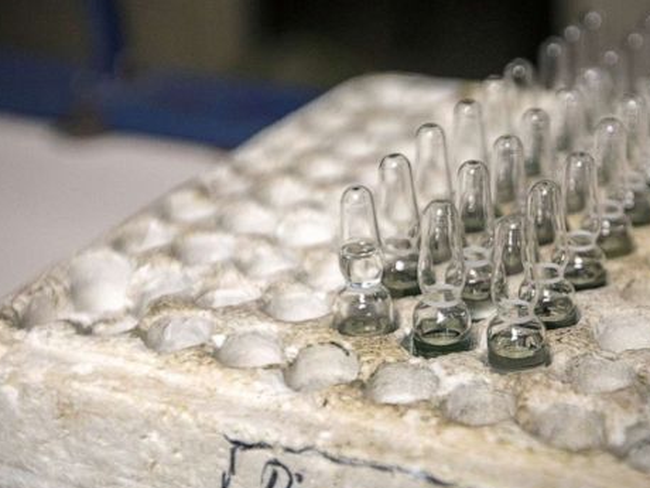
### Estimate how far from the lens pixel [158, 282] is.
61.0 cm

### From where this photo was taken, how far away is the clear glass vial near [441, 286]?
57.9 cm

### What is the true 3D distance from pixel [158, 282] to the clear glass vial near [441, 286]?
10.2 cm

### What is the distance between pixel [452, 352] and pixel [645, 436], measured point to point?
7.1 cm

